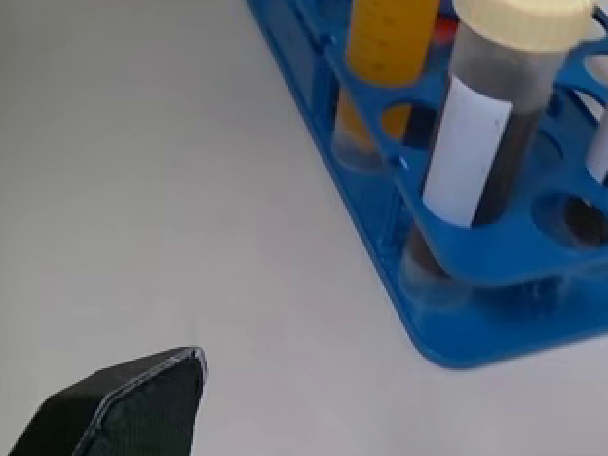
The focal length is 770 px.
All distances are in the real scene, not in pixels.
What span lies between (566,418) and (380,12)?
146 millimetres

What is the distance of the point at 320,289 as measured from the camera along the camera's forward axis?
267mm

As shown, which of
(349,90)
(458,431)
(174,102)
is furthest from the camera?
(174,102)

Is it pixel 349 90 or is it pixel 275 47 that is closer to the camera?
pixel 349 90

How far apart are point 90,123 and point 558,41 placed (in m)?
0.195

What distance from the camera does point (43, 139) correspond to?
12.11 inches

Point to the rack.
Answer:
[571,269]

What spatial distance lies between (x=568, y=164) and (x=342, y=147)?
8.7 cm

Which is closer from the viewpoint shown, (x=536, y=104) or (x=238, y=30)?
(x=536, y=104)

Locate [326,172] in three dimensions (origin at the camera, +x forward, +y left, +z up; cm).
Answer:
(30.9, -1.0, 2.1)

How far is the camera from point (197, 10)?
379 millimetres

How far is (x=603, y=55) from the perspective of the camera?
32.5 centimetres

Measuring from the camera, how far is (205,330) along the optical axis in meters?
0.250

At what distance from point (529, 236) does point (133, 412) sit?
175mm

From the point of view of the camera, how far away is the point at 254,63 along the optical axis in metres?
0.356

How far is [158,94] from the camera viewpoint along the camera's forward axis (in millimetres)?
333

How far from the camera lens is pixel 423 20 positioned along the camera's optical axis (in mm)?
263

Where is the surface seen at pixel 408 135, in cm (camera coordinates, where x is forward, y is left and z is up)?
(26.4, -3.6, 3.1)
